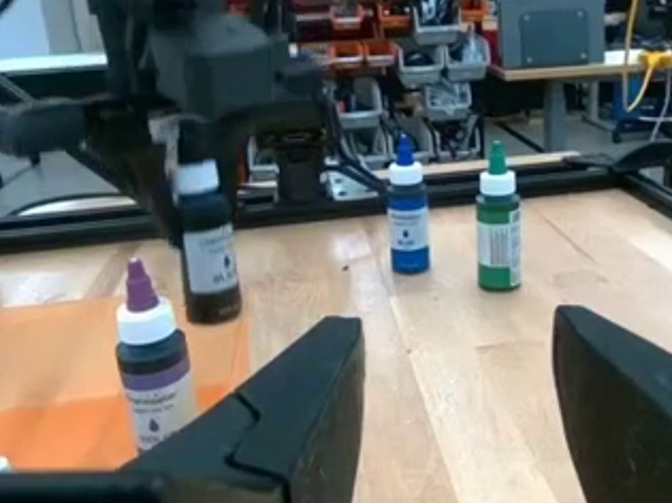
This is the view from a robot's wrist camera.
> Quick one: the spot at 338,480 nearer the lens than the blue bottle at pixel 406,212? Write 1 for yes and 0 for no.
1
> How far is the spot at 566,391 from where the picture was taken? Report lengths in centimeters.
Maybe 10 centimeters.
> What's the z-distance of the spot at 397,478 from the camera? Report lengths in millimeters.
I'd estimate 354 millimeters.
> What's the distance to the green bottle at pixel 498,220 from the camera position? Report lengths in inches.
It's 21 inches away.
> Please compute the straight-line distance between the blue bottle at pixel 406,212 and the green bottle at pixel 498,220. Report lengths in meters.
~0.08 meters
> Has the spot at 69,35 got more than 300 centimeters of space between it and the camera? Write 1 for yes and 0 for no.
1
